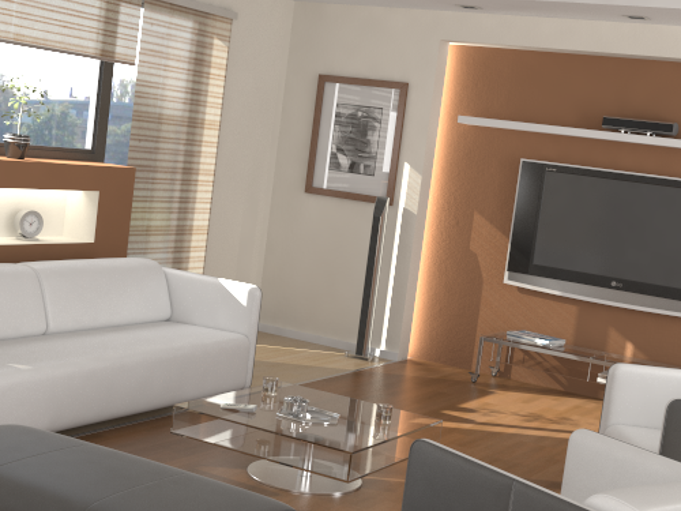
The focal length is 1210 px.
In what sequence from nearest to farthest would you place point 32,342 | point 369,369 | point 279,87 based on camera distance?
point 32,342 < point 369,369 < point 279,87

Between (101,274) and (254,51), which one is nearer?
(101,274)

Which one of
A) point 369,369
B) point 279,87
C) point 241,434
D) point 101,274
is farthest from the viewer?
point 279,87

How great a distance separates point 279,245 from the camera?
30.2 feet

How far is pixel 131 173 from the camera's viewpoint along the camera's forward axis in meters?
7.55

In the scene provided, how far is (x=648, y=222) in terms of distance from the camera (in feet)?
26.3

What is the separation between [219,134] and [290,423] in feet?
12.1

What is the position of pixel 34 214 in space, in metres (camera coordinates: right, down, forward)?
(-1.78, -0.24, 7.02)

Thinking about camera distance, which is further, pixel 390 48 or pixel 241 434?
pixel 390 48

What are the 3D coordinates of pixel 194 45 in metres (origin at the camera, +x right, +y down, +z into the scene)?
(-0.97, -1.40, 8.05)

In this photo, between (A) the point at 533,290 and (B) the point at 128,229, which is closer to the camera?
(B) the point at 128,229

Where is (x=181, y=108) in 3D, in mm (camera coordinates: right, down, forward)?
(-1055, -978, 8036)

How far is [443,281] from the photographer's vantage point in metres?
8.83

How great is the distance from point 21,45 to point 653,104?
409cm

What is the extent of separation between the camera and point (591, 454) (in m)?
4.08

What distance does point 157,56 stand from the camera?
25.3 ft

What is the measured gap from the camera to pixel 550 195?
27.3 ft

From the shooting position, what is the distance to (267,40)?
8.85 metres

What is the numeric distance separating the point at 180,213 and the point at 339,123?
147 cm

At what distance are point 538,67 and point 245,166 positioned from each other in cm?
221

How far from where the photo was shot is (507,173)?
857 cm

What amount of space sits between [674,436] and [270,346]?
414 cm

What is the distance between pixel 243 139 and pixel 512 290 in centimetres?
222
